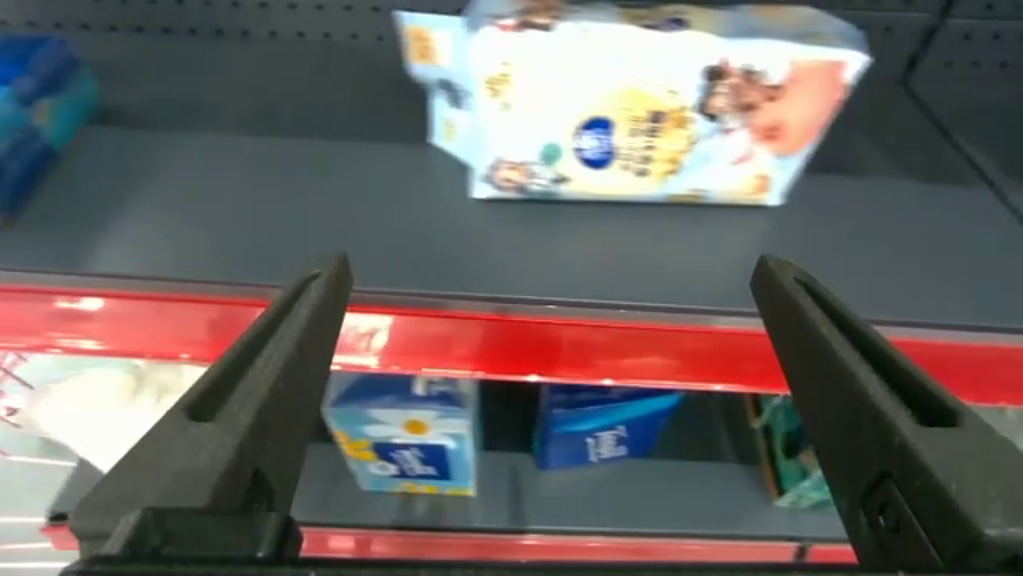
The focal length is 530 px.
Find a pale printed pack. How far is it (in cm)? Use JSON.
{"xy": [630, 104], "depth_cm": 28.5}
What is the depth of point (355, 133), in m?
0.39
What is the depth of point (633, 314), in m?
0.28
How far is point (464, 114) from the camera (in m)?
0.34
